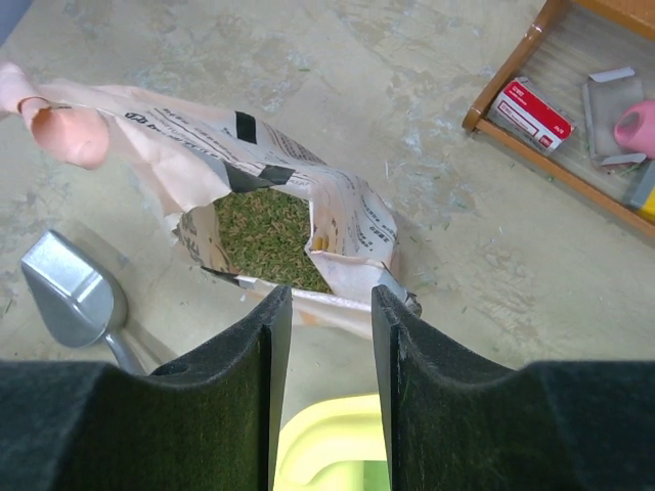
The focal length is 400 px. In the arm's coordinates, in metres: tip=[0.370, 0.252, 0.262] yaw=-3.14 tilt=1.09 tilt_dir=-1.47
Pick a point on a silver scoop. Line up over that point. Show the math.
Silver scoop: at (80, 301)
Spot straight below the gripper: (354, 302)
Gap right in the image ≈ -0.328 m
Gap up in the image ≈ 0.016 m
Image right, in the arm's axes = (cos(yaw), sin(yaw)) = (cos(-3.14), sin(-3.14)) = (-1.000, -0.002)
Image up, in the arm's axes = (-sin(yaw), cos(yaw)) = (0.002, -1.000)
Move = gap right · image right + gap up · image up = -0.328 · (-1.000, -0.002) + 0.016 · (0.002, -1.000) = (0.328, -0.015) m
New position = tip + move = (0.370, 0.252) + (0.328, -0.015) = (0.698, 0.237) m
Length of the move = √(0.328² + (-0.015)²) = 0.328 m
Lined up to begin with (within 0.02 m)? 0.328 ≥ 0.02, so no
